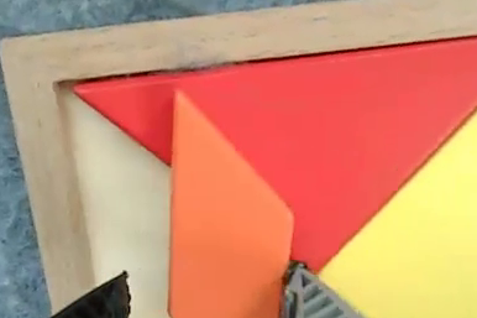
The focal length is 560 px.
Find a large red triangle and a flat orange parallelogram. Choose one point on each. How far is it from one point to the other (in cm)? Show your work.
Large red triangle: pixel (360, 125), depth ≈ 11.8 cm
Flat orange parallelogram: pixel (229, 235), depth ≈ 12.1 cm
Difference in the image plane ≈ 3.6 cm
Depth difference = 12.1 − 11.8 = 0.3 cm
Total distance = √(difference in the image plane² + depth difference²) = √(3.6² + 0.3²) = 3.6 cm
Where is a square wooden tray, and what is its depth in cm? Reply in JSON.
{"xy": [31, 161], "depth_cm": 12.3}
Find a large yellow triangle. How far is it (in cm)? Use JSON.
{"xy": [444, 259], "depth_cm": 12.7}
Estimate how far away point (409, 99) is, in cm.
11.6
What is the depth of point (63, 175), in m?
0.124
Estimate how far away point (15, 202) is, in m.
0.135
